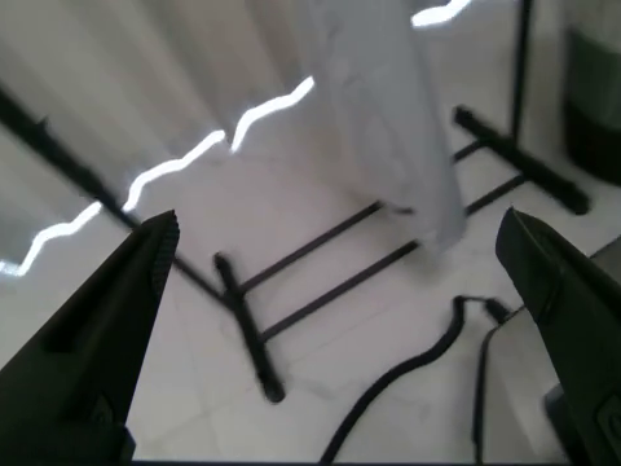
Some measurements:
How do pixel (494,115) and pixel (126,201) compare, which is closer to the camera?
pixel (494,115)
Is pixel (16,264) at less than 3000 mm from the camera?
yes
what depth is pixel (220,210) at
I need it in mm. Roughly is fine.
1183 mm
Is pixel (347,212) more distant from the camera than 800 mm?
yes
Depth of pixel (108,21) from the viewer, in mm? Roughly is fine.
1017 mm
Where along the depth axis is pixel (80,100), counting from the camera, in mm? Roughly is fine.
1117 mm
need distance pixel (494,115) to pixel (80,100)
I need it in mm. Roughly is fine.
1083 mm
